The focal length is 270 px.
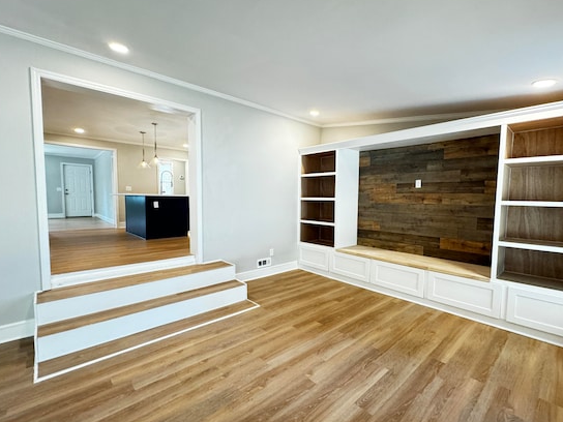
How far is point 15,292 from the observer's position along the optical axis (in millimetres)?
2583

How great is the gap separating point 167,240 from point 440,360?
4.90 m

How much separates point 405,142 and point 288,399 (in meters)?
3.31

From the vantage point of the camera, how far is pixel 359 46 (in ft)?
7.32

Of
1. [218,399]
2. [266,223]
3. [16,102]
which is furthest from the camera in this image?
[266,223]

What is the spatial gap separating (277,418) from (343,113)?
12.6ft

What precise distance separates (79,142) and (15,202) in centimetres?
552

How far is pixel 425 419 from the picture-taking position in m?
1.57

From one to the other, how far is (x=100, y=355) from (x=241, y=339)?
1.14m

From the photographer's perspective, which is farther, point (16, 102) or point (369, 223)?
point (369, 223)

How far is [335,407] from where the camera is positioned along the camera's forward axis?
1694 millimetres

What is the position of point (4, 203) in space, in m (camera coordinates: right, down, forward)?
(-2.38, -0.06, 2.53)

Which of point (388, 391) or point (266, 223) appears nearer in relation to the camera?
point (388, 391)

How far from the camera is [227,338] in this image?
255cm

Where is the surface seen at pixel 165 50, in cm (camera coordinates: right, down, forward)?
(-104, -146, 258)

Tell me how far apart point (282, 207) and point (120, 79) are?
8.80 ft

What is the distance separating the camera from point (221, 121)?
3772mm

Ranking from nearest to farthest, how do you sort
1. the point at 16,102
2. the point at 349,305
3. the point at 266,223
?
the point at 16,102
the point at 349,305
the point at 266,223

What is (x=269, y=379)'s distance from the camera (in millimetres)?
1975

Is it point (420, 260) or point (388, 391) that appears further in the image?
point (420, 260)

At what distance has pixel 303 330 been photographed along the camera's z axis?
2.67 m

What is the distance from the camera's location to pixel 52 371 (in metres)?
2.13

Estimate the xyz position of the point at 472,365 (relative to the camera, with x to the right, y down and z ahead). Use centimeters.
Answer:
(155, 125, 207)
